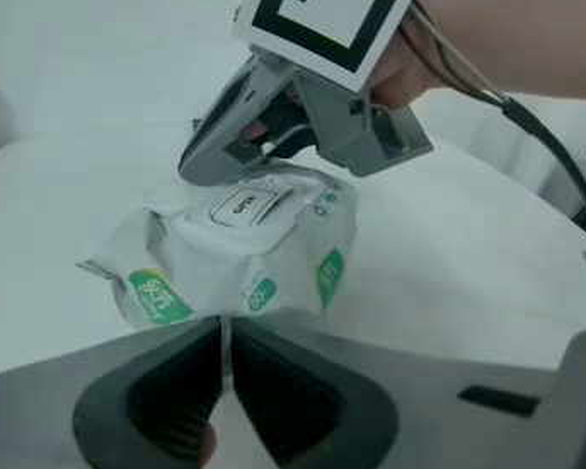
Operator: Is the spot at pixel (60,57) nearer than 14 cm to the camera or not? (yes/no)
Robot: no
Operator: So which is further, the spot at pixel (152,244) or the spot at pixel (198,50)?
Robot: The spot at pixel (198,50) is farther.
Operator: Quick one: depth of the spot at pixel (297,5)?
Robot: The camera is 8.8 cm from the spot at pixel (297,5).
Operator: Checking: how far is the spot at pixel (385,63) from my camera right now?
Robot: It's roughly 13.5 cm from the lens.
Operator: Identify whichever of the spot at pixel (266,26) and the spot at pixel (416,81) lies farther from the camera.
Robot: The spot at pixel (416,81), by depth.
